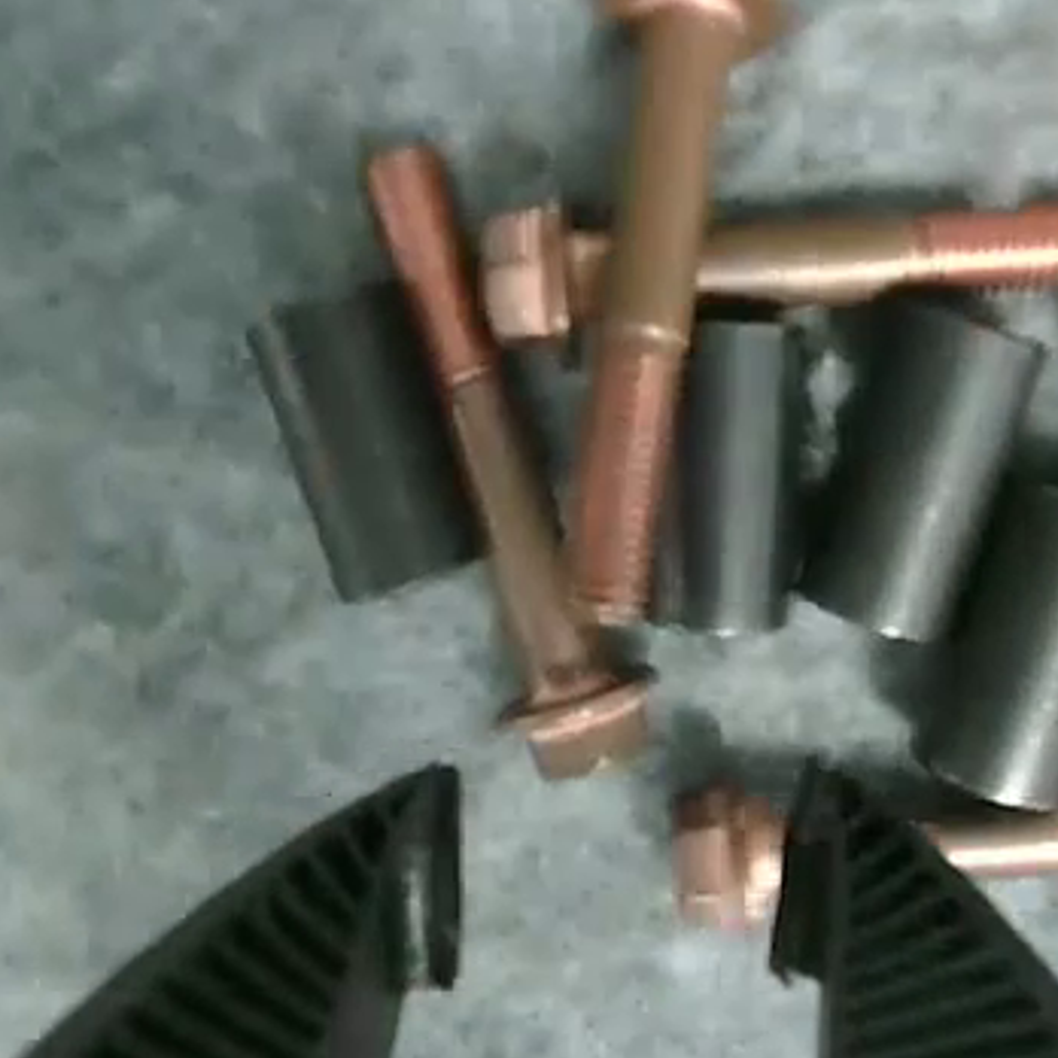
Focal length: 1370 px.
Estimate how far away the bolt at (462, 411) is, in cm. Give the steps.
True span: about 7.3 cm
Opposite edges: (367, 171), (602, 764)
Apparent span = sqrt((602 - 367)^2 + (764 - 171)^2) = 638 px
Depth = focal length * true span / apparent span = 1370 * 7.3 / 638 = 15.7 cm
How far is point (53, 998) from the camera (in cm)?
18.5
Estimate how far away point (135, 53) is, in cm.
16.2
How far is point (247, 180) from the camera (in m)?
0.16
